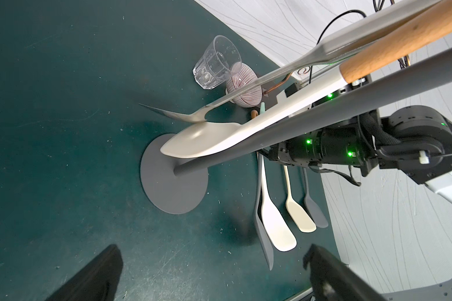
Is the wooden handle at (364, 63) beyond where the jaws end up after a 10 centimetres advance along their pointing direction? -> no
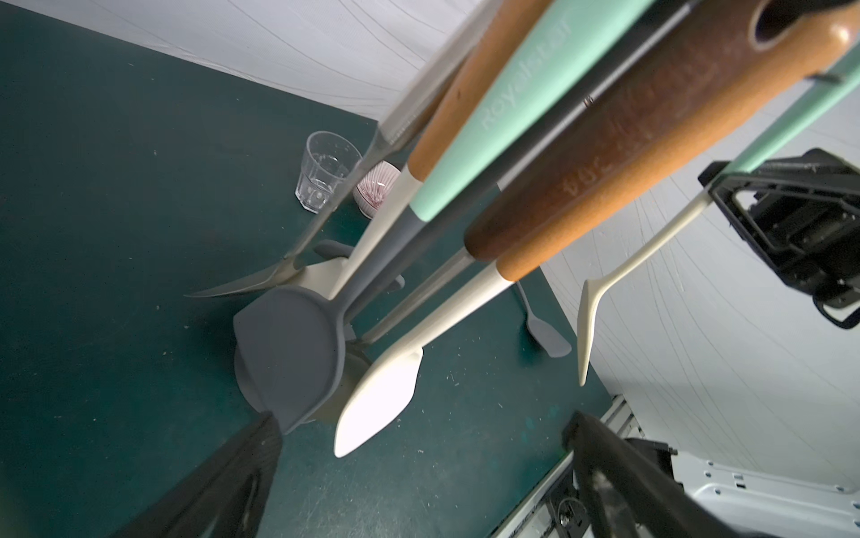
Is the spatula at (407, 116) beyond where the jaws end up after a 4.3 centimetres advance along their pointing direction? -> yes
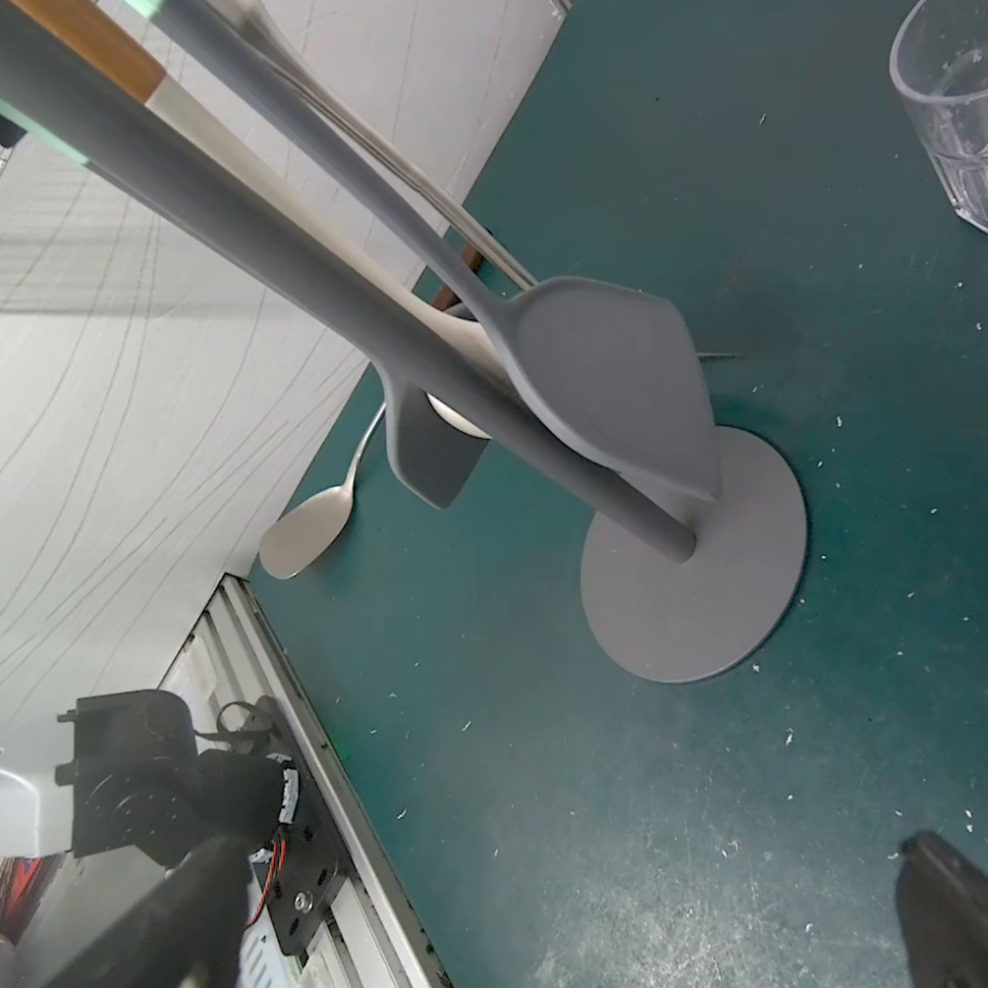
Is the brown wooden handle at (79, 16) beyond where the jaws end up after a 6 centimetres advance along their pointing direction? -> yes
